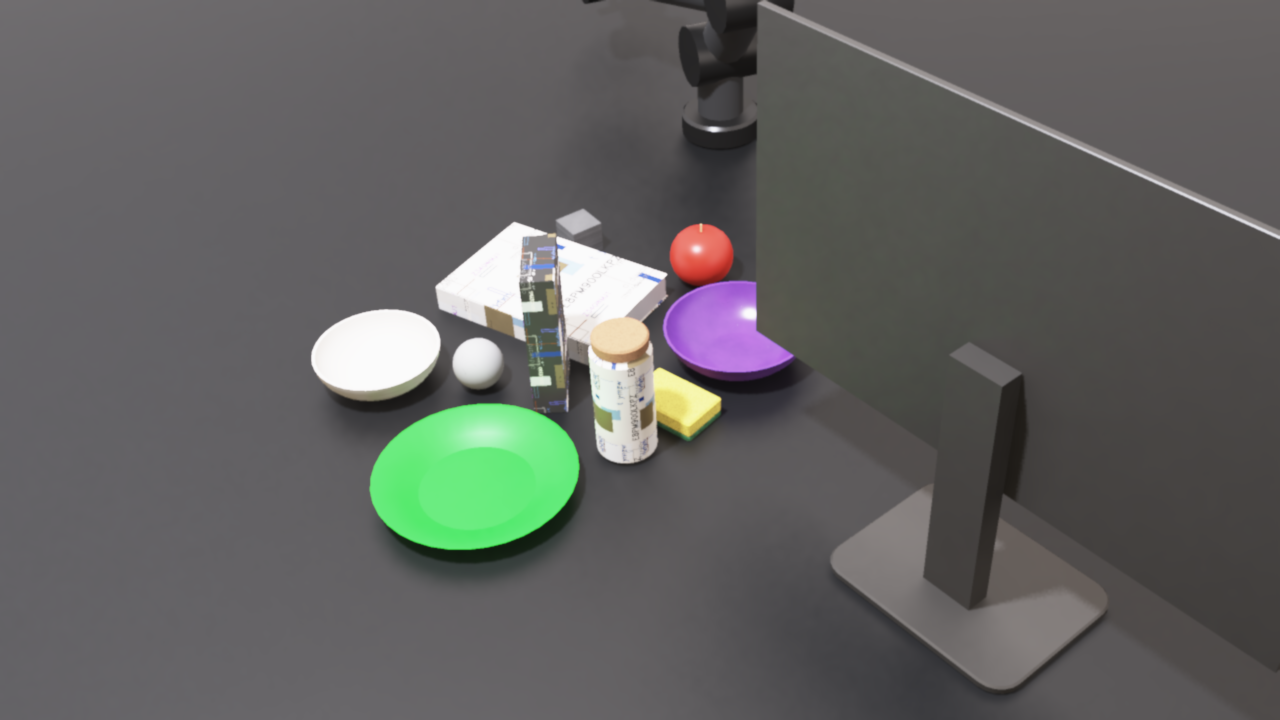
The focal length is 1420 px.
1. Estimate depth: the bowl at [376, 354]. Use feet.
5.4
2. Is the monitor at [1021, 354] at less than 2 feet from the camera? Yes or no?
no
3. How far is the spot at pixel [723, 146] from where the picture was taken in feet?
6.4
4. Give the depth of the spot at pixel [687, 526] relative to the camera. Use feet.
4.6
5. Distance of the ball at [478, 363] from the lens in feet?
5.1
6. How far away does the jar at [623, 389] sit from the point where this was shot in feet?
4.6
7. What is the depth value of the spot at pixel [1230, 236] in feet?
3.0
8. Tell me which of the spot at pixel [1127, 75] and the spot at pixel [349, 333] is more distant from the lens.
spot at pixel [1127, 75]
